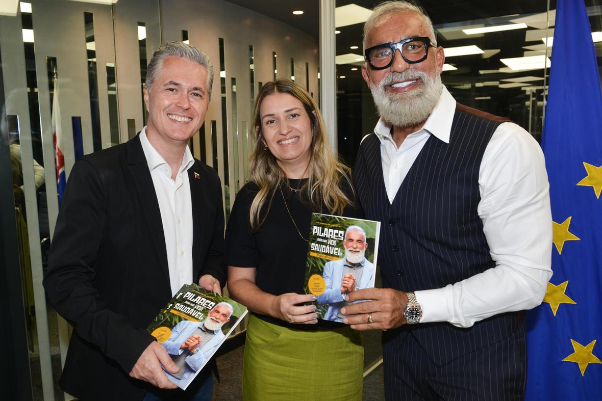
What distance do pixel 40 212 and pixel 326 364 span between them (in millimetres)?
2081

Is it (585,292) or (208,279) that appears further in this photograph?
(585,292)

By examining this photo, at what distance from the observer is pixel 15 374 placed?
2609 mm

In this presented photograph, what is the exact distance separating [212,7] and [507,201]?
3.56 m

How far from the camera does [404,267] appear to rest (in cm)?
159

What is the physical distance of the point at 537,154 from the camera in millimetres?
1435

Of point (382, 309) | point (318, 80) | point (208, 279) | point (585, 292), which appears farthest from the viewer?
point (318, 80)

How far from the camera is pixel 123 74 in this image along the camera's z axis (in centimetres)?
327

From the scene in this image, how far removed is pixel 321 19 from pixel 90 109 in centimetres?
179

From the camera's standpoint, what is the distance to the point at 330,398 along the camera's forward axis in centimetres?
185

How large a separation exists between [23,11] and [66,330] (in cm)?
204

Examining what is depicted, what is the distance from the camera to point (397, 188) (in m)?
1.61

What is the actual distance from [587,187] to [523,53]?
45.9 inches

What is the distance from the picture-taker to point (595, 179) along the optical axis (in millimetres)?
2317

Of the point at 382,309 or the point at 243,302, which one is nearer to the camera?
the point at 382,309

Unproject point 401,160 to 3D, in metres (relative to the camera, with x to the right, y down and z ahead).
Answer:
(0.38, -0.15, 1.63)

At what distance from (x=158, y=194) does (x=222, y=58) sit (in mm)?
2787

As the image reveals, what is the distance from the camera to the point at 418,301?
1.47 meters

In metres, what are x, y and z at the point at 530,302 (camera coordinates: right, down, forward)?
(0.76, 0.34, 1.43)

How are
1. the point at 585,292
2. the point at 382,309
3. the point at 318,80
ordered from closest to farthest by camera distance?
1. the point at 382,309
2. the point at 585,292
3. the point at 318,80

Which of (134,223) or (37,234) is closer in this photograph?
(134,223)

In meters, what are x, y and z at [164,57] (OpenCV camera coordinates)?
(-0.55, -0.58, 1.75)

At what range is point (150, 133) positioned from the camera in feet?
5.88
